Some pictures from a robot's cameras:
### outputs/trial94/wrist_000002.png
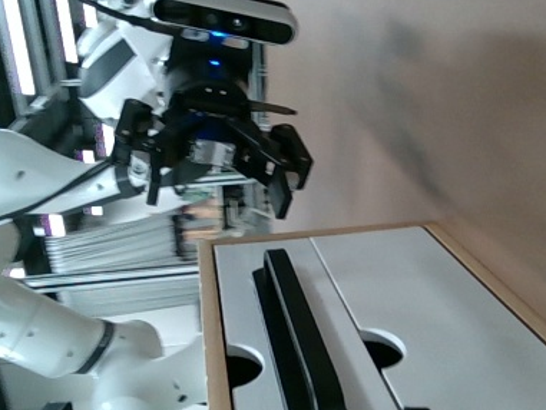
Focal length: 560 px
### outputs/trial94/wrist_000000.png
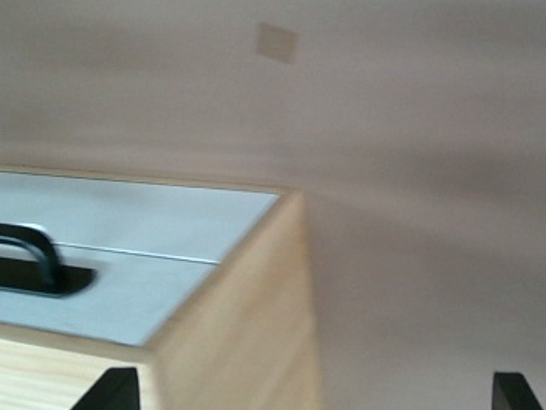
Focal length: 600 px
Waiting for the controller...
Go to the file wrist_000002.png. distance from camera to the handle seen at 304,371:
10 in.
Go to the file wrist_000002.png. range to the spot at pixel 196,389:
35 in.
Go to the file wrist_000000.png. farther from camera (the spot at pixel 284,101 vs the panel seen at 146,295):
The spot at pixel 284,101.
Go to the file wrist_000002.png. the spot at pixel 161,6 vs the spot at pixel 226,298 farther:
The spot at pixel 161,6.
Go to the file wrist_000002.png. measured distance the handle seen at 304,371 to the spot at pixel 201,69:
11 in.
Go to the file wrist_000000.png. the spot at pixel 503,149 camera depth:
15 in.
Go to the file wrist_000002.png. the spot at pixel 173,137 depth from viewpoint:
17 in.
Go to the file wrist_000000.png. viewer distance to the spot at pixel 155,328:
13 in.
